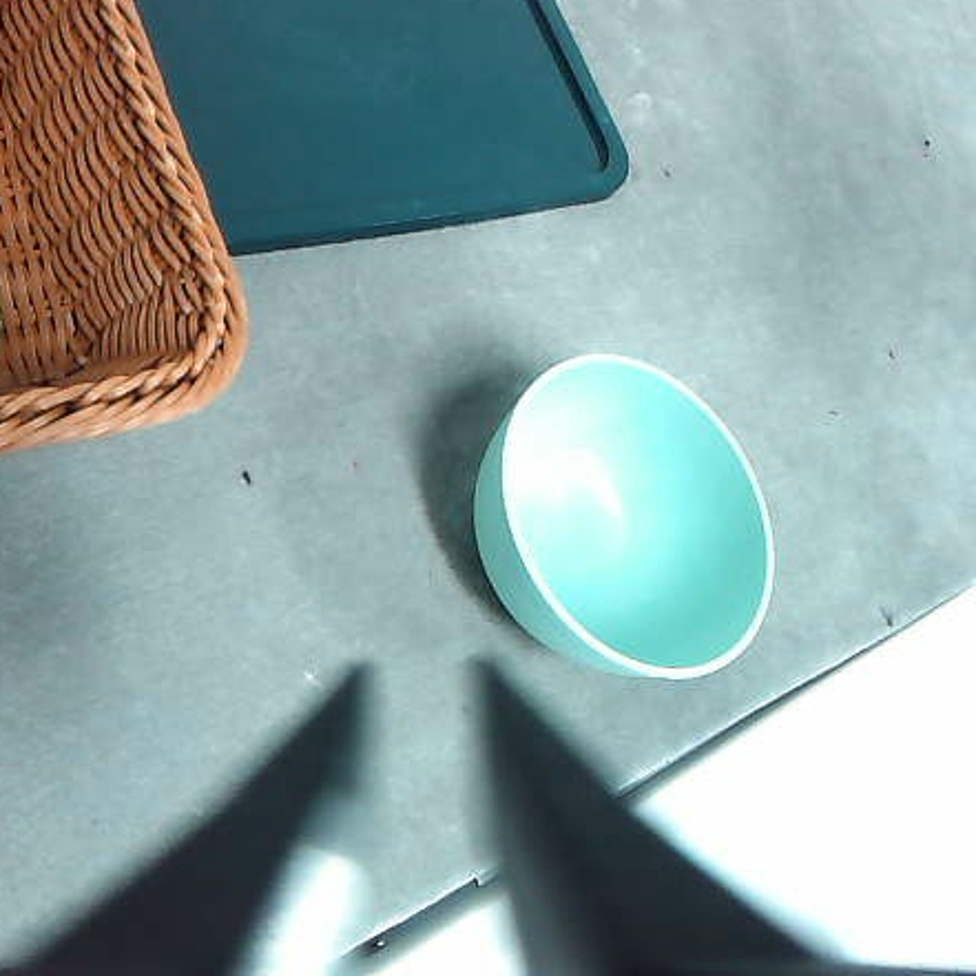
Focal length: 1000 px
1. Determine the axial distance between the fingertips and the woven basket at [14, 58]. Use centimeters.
26.3 centimeters
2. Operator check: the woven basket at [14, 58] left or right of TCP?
Left
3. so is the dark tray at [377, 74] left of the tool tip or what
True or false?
True
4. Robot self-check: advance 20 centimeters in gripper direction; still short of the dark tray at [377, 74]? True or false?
True
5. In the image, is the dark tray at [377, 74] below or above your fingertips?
Above
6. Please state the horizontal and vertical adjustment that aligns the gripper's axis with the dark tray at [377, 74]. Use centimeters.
Left by 2.3 centimeters, then up by 6.9 centimeters
